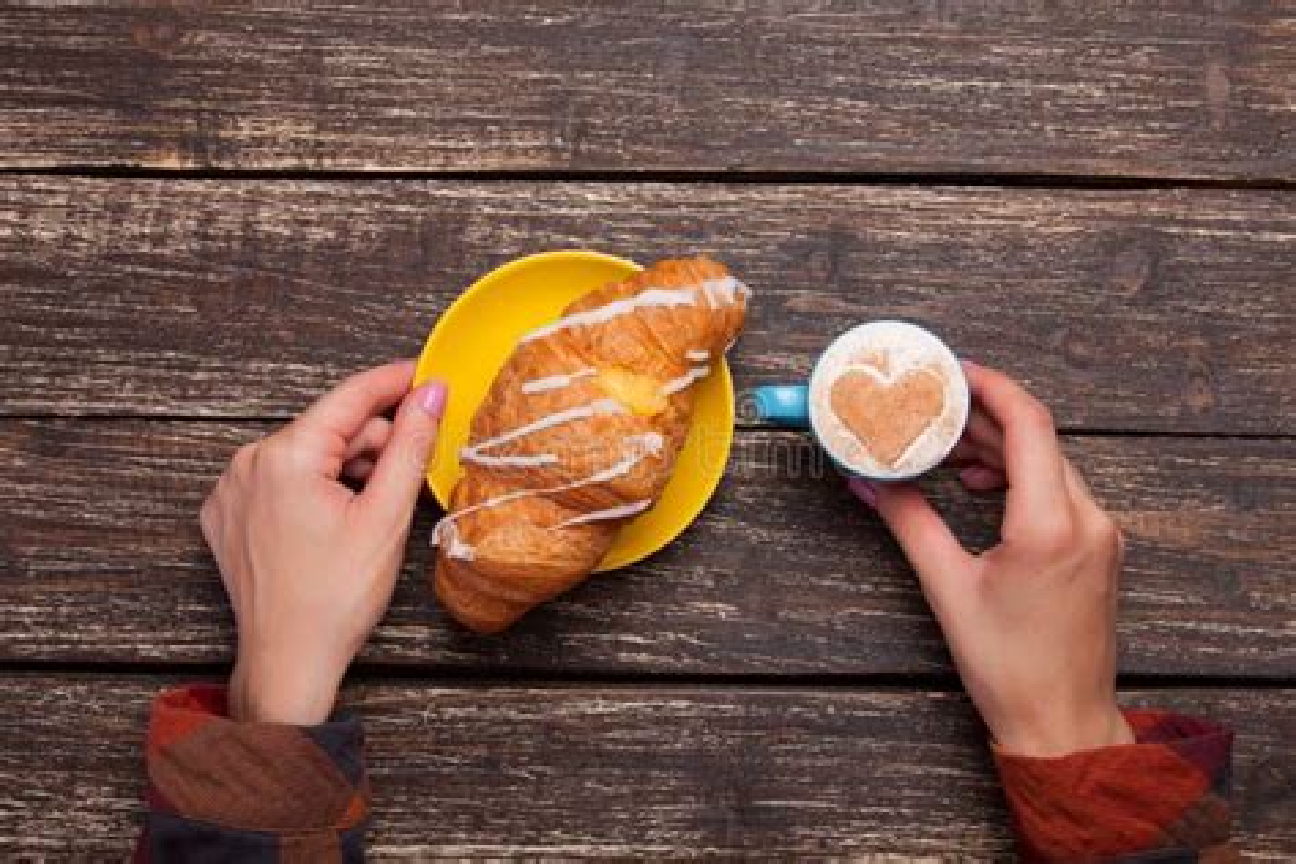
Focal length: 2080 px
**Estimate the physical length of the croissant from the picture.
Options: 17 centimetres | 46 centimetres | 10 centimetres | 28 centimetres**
17 centimetres

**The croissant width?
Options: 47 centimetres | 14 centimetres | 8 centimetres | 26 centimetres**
8 centimetres

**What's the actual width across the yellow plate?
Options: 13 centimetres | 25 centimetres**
13 centimetres

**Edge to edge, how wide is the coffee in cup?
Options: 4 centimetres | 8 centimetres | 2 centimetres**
8 centimetres

